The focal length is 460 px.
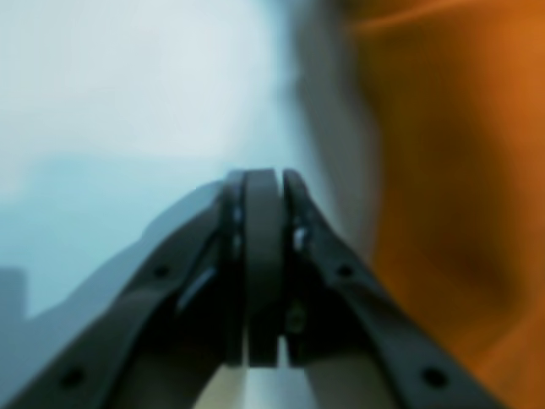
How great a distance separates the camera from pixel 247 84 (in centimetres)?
12.2

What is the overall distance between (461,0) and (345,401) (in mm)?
105

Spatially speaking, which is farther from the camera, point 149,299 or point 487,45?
point 487,45

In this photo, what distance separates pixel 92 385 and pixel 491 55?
0.12 m

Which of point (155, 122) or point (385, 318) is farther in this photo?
point (155, 122)

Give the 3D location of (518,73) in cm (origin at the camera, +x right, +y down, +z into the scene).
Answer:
(6.6, -3.5, 12.7)

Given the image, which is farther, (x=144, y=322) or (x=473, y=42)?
(x=473, y=42)

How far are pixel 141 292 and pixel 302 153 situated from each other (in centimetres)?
6.4

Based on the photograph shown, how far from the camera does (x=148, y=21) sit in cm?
11.5

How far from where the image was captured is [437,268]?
0.13m

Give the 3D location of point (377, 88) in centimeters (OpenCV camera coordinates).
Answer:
(2.9, -3.2, 13.0)

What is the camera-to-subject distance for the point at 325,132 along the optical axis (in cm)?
12.8

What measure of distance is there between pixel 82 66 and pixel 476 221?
4.31 inches

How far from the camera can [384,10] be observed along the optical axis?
126 mm

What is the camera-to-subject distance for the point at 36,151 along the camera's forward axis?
0.11 metres

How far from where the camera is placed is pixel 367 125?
0.13m

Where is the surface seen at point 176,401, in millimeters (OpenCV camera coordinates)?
(-18, 37, 84)

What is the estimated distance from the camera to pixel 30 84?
0.11m

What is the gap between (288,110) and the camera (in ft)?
0.41

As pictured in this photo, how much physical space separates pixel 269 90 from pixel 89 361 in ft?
0.27
